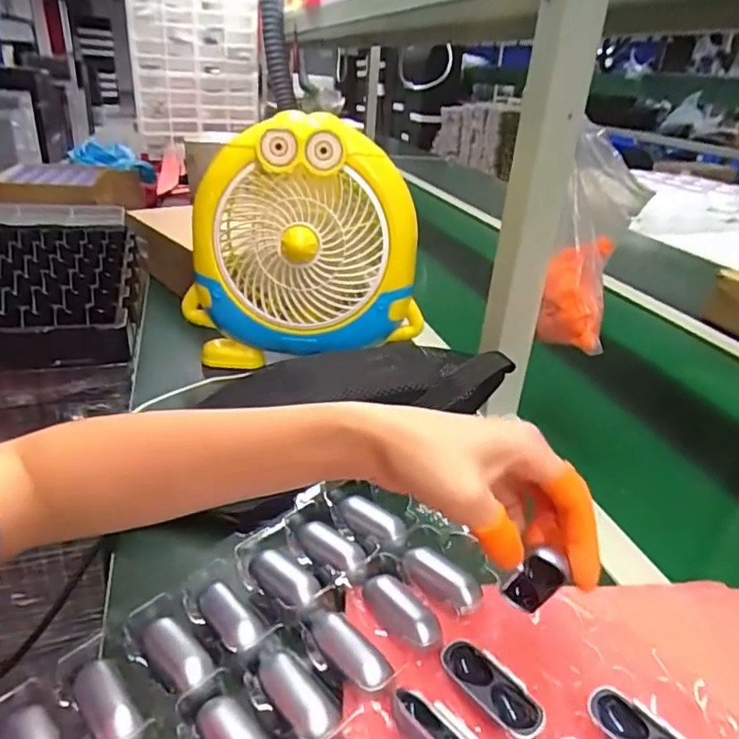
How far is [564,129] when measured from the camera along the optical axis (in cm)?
48.7

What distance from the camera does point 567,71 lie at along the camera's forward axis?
0.45 m

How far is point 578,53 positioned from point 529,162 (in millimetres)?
86

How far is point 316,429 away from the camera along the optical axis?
30.3 cm

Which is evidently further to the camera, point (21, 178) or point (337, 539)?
point (21, 178)

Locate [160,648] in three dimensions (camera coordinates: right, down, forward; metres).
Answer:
(-0.120, 0.160, 0.332)

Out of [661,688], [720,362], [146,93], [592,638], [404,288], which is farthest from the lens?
[146,93]

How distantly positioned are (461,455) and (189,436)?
152 mm

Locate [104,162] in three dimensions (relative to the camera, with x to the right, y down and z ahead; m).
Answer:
(-1.095, -0.856, 2.384)

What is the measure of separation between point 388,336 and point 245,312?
0.16 meters

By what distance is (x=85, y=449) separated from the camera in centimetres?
32.4

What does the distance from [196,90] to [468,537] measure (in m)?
2.36

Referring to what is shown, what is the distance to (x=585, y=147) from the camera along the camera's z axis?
0.50 m

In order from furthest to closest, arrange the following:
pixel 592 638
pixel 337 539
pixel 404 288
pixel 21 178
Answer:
1. pixel 21 178
2. pixel 404 288
3. pixel 337 539
4. pixel 592 638

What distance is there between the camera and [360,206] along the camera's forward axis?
60.0 cm

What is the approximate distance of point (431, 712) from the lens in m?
0.30

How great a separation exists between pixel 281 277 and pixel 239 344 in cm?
9.9

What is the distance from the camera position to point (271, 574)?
368 millimetres

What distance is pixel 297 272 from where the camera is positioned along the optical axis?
623mm

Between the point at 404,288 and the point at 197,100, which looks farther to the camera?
the point at 197,100

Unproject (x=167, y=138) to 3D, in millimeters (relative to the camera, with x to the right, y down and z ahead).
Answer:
(-745, -854, 2129)

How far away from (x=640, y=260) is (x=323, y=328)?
1365 mm
